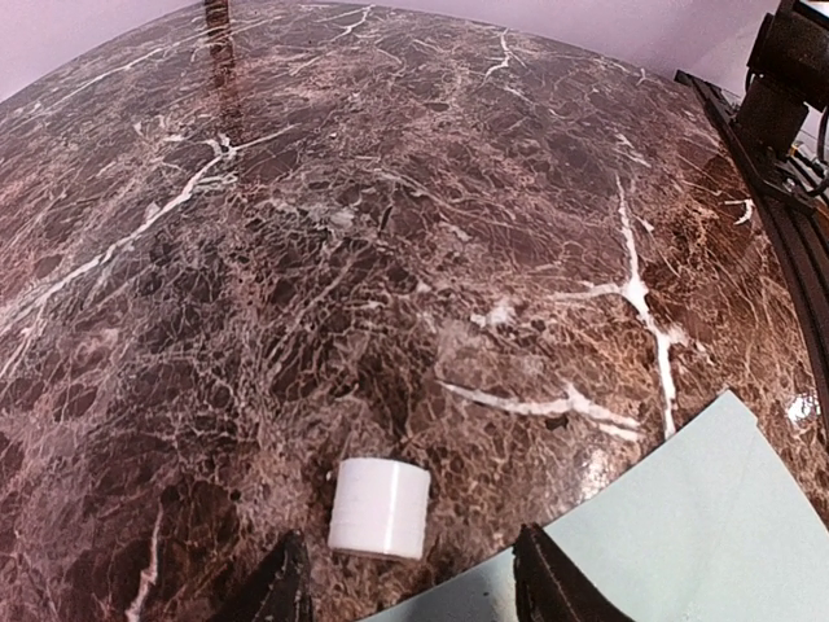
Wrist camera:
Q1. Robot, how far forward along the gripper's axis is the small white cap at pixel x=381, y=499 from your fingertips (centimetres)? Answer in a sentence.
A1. I'd say 0.8 centimeters.

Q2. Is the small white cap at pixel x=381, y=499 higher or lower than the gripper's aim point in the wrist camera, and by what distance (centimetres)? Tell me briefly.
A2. 0.8 centimeters up relative to the gripper axis.

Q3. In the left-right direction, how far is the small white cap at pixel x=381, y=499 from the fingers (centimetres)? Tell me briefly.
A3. Just about 0.8 centimeters to the left.

